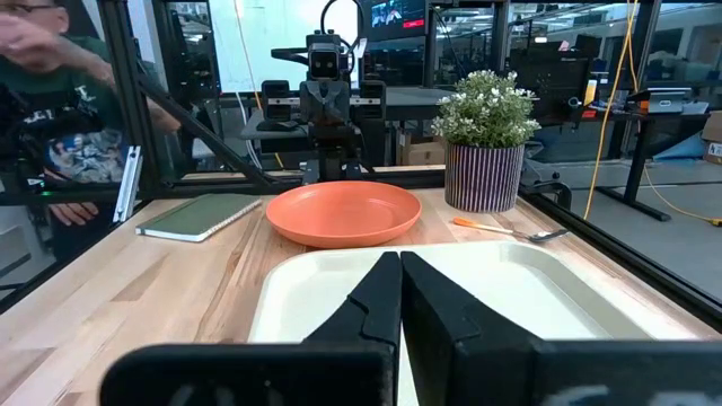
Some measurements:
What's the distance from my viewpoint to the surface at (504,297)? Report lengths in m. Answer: 0.43 meters
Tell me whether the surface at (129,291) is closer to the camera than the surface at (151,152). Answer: yes
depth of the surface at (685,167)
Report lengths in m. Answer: 4.68 meters
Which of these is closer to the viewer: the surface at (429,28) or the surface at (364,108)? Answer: the surface at (364,108)
